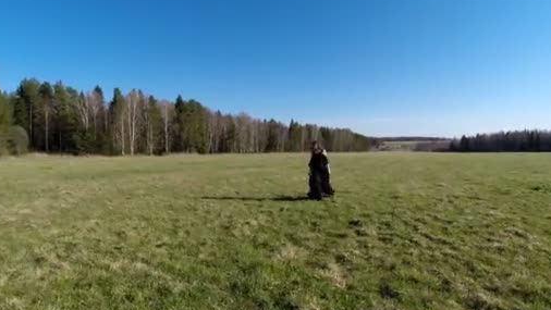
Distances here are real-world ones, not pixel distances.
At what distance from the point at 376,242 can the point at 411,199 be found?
5.68 meters

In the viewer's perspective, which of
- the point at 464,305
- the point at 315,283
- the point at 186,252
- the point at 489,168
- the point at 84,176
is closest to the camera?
the point at 464,305

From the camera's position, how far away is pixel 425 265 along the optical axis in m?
5.59

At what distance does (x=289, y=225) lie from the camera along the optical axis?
8718 mm

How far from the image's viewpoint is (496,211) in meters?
9.76

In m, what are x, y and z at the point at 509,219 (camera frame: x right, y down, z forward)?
(6.23, 1.71, 8.77)

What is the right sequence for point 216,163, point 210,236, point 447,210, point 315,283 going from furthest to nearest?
1. point 216,163
2. point 447,210
3. point 210,236
4. point 315,283

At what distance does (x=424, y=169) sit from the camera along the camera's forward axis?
26.8 m

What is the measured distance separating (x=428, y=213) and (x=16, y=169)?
29.3 metres

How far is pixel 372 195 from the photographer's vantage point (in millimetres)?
13169

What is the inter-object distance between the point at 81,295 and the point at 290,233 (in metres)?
4.41

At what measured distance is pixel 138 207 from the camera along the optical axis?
37.9 ft

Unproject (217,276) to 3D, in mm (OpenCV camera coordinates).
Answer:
(-913, 1927, 5373)

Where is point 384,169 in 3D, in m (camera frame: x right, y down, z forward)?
(9.06, 1.17, 27.51)

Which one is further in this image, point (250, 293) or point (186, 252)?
point (186, 252)

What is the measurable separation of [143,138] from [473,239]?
70.7 metres

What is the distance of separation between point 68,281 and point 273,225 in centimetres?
470

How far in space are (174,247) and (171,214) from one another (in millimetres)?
3497

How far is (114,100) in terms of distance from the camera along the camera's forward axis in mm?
66351

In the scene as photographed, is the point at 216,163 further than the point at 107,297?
Yes

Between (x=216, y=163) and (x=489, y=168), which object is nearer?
(x=489, y=168)

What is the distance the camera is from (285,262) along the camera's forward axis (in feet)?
19.5

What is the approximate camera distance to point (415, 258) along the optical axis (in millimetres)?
5981
